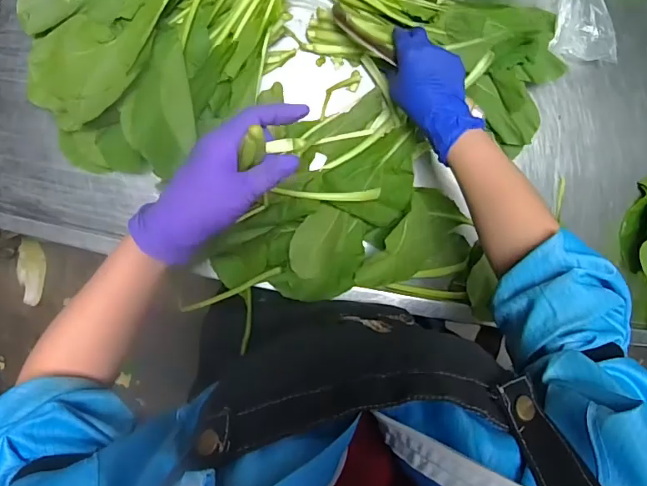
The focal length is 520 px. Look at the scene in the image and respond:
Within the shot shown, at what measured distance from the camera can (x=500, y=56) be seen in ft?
1.752

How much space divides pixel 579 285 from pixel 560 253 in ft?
0.123

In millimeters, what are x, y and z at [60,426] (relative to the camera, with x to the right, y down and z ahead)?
(-157, 120, 278)

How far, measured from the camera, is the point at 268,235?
54.4 centimetres

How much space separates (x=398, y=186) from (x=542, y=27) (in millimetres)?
268

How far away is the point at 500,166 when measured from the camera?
436mm

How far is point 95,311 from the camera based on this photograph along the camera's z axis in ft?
1.121

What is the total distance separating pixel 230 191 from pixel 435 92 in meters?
0.231

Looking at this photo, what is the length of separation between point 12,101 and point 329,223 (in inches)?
16.76

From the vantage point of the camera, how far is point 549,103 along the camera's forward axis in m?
0.588

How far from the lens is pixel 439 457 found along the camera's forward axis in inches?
8.69

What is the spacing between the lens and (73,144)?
1.755 feet

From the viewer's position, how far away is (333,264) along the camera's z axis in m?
0.552

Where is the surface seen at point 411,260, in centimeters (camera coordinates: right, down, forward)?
(9.9, 2.0, 56.7)

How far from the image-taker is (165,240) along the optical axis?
352 mm

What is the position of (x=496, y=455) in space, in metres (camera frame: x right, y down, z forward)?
(0.098, 0.110, 0.245)
